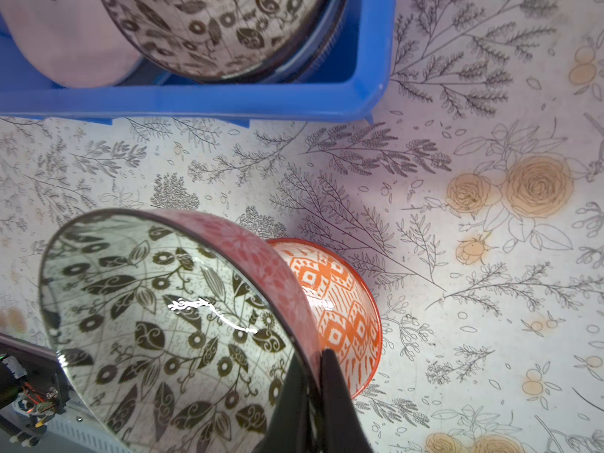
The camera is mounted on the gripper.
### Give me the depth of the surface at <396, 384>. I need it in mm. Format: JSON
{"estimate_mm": 221}

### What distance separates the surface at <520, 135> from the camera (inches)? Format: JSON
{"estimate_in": 6.3}

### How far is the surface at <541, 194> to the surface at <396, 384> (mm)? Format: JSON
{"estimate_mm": 178}

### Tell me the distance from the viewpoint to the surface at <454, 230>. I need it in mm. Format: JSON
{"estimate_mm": 183}

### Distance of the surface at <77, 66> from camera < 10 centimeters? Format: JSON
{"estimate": false}

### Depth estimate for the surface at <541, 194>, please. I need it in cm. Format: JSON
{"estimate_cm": 16.1}

